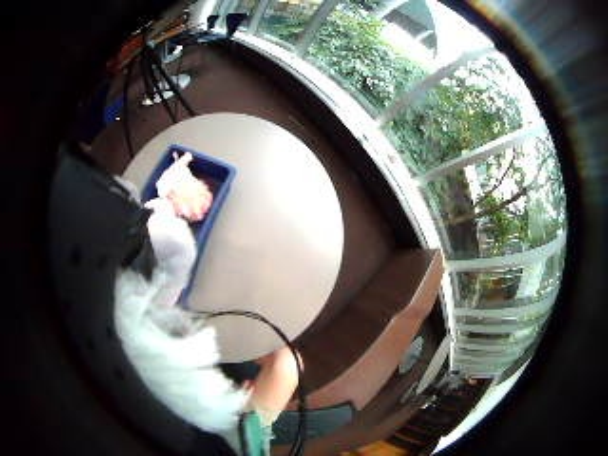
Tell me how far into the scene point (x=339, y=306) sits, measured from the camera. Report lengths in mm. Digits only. 864
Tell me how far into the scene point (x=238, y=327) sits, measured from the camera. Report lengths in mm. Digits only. 327
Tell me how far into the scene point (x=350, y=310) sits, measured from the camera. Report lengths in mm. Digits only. 800
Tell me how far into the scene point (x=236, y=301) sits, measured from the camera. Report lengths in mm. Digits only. 348
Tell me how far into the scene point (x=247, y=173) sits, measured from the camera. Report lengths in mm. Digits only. 436
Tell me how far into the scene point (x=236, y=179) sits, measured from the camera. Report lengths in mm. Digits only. 421
